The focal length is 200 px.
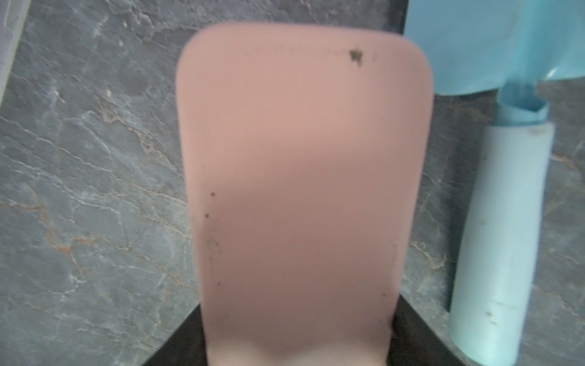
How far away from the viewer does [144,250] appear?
0.120m

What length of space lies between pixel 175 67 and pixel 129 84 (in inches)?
1.00

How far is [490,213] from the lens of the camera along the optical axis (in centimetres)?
8.0

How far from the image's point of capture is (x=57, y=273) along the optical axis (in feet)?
0.419

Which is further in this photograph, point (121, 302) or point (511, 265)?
point (121, 302)

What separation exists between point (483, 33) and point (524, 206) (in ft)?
0.196

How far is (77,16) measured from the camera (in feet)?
0.319

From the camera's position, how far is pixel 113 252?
0.399 ft

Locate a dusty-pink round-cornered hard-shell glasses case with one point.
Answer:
[303, 159]

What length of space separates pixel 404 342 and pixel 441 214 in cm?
6.6

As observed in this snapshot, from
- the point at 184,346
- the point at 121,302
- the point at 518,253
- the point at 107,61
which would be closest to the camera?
the point at 184,346

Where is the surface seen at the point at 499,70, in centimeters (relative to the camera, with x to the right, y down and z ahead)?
(6.9, -3.4, 6.9)

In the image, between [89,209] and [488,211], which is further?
[89,209]

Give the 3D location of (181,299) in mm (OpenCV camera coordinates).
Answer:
(-69, 68, 125)

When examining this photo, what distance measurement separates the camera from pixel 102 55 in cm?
10.0

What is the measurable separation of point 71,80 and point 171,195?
0.072 m

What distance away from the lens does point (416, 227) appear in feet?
0.345

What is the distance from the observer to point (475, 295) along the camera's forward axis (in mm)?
89
